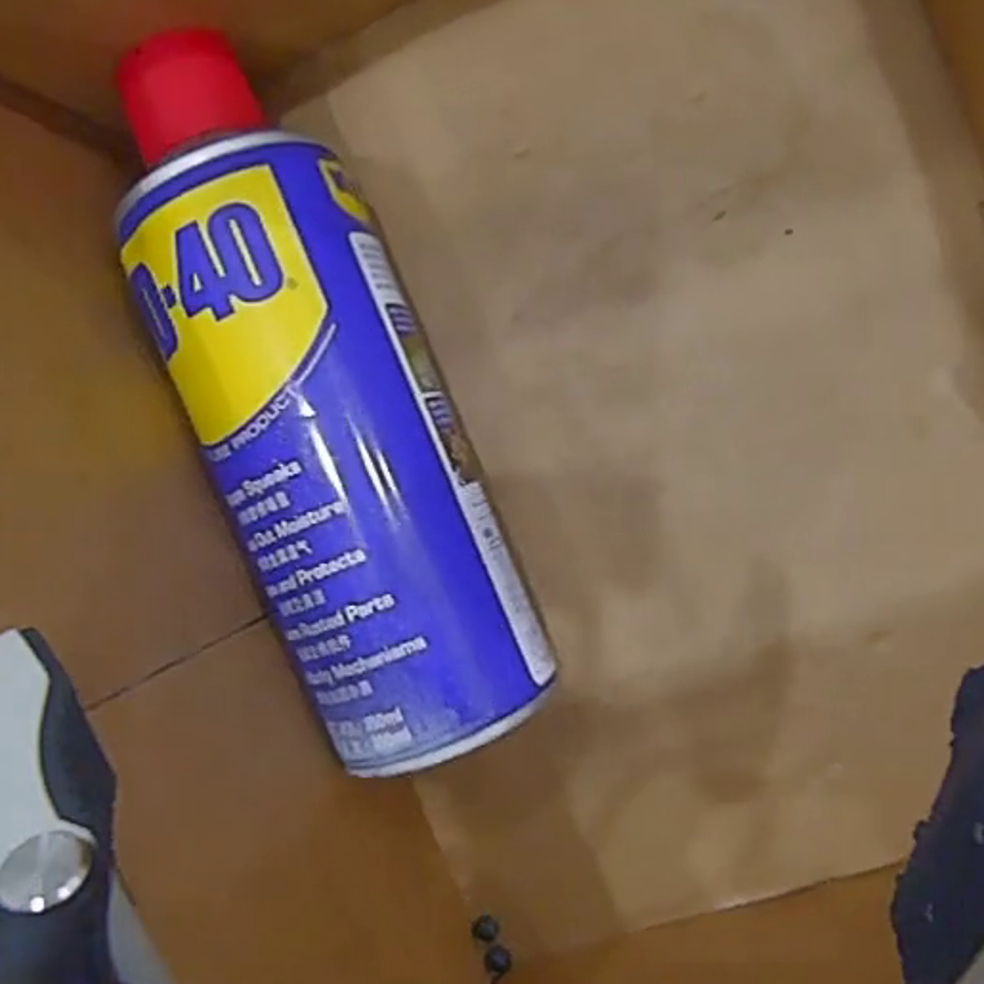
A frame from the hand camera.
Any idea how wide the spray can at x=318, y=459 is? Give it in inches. 2.5 inches
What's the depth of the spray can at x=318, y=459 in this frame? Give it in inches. 8.7 inches
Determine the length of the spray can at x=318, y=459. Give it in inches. 7.8 inches
